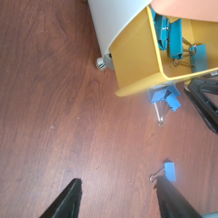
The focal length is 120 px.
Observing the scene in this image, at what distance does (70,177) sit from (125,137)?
0.132 m

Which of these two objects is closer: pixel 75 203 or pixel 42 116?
pixel 75 203

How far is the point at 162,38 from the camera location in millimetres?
213

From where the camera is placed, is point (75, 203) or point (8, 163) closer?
point (75, 203)

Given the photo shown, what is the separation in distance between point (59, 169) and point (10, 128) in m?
0.097

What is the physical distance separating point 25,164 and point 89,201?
135 mm

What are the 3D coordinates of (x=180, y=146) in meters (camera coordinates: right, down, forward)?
(0.227, 0.113, 0.364)

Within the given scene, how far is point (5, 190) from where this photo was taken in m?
0.190

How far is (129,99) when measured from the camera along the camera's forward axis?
0.290m

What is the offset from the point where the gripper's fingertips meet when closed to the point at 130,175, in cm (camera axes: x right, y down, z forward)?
(4.3, 9.5, 18.9)

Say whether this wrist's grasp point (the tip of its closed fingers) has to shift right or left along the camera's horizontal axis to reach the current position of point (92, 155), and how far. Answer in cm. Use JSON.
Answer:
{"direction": "left", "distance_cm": 4.1}

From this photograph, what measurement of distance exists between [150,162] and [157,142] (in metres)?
0.052

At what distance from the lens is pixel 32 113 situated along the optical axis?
0.209 metres

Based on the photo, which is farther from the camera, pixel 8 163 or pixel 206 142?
pixel 206 142

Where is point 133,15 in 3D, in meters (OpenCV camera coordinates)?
(0.022, -0.077, 0.107)

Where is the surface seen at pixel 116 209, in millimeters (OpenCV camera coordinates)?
(18, 208, 264)

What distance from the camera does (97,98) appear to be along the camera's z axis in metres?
0.255

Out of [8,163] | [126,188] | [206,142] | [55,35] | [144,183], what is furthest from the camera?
[206,142]

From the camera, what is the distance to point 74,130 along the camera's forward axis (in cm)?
23.5

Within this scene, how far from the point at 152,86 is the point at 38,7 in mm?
227

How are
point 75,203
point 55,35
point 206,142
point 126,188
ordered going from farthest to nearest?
point 206,142 > point 126,188 > point 55,35 > point 75,203

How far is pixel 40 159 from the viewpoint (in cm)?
21.0

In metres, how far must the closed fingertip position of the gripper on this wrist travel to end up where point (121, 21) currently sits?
0.134

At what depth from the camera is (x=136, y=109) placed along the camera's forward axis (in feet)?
0.979

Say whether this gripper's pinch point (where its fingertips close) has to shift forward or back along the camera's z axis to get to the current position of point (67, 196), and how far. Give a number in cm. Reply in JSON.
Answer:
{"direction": "back", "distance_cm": 2.0}

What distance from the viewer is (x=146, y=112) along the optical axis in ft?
1.019

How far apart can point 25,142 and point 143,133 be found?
0.240m
